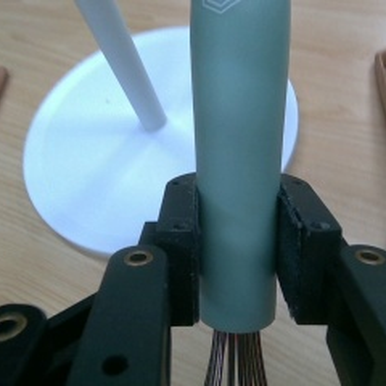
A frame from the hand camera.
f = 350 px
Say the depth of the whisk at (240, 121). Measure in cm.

7.9 centimeters

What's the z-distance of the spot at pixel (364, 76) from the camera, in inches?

10.1 inches

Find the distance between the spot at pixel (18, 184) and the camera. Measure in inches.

10.9 inches

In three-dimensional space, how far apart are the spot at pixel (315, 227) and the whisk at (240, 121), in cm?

2.9 centimeters

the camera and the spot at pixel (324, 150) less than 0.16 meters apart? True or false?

False

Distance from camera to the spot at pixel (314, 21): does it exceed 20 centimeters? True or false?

True

